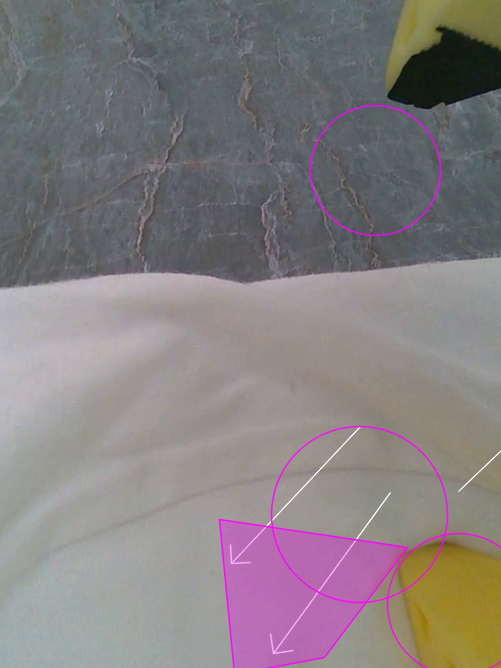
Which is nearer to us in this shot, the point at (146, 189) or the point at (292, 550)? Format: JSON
{"result": "point at (292, 550)"}
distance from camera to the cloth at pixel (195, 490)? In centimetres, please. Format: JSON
{"result_cm": 10.3}
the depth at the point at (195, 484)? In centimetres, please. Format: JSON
{"result_cm": 10.4}
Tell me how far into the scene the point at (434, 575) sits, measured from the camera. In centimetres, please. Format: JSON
{"result_cm": 8.6}
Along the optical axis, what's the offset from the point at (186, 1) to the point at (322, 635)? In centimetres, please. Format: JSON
{"result_cm": -12.5}
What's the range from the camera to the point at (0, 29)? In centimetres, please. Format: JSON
{"result_cm": 19.8}
